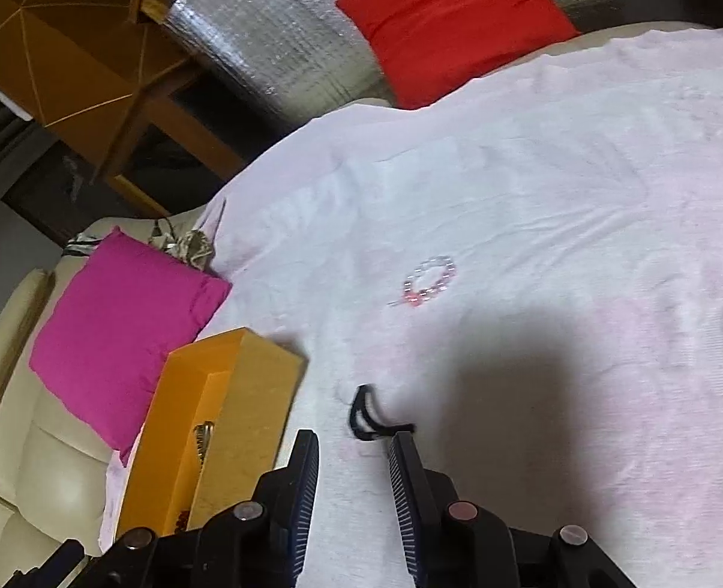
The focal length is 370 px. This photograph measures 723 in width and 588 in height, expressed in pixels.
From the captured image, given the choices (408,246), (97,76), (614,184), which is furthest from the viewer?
(97,76)

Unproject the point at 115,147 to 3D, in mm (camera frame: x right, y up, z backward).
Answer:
(-721, 468, -867)

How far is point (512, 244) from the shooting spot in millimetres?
239

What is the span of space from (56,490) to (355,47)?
1258mm

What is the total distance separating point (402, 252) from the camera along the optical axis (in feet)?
1.048

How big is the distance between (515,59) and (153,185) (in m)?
1.047

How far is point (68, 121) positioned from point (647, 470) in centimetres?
138.8

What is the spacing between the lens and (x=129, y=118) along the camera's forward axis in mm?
790

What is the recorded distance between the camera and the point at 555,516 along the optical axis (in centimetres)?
12.6

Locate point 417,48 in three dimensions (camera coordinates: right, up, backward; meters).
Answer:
(0.114, 0.495, -0.614)

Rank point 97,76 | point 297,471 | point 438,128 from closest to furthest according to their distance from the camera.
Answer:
point 297,471
point 438,128
point 97,76

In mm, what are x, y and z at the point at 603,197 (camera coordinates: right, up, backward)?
(164, 71, -208)

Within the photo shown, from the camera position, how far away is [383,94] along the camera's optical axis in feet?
2.982

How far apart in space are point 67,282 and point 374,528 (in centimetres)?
106.1

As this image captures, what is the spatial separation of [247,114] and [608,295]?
1082mm

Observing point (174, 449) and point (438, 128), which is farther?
point (438, 128)

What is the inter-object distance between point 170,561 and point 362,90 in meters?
1.061

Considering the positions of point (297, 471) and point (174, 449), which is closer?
point (297, 471)

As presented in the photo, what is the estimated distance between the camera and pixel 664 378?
12.8cm

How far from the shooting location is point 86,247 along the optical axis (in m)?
0.881

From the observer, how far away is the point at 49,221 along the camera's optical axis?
123.84 inches

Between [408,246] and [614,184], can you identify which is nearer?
[614,184]

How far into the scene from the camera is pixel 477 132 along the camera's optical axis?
1.224 feet
